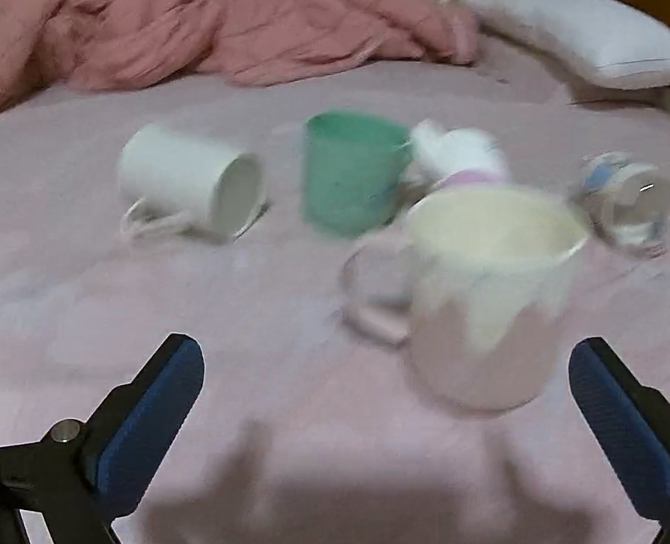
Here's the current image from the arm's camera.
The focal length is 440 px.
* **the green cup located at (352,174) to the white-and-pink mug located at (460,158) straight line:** 89 mm
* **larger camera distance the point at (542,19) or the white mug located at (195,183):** the point at (542,19)
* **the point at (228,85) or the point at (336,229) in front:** the point at (336,229)
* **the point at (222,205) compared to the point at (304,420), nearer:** the point at (304,420)
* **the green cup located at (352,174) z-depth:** 326 mm
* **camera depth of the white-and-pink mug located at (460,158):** 331 mm
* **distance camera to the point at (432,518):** 155 mm
